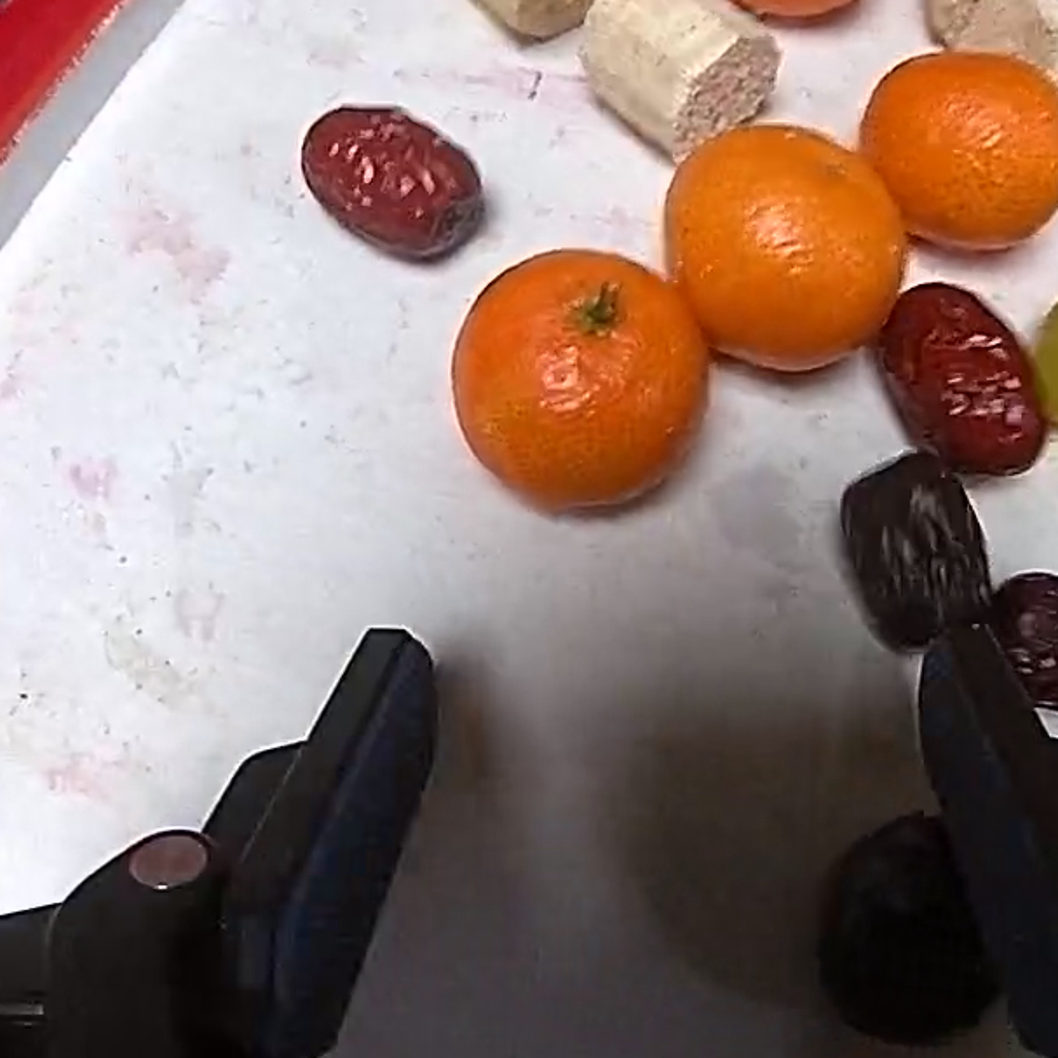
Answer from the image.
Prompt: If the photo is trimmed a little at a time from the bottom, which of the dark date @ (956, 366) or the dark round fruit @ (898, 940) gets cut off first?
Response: The dark round fruit.

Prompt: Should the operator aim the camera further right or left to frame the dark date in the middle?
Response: Right.

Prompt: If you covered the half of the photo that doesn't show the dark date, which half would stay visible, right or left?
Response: Right.

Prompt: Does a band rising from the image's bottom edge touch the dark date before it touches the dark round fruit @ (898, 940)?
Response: No.

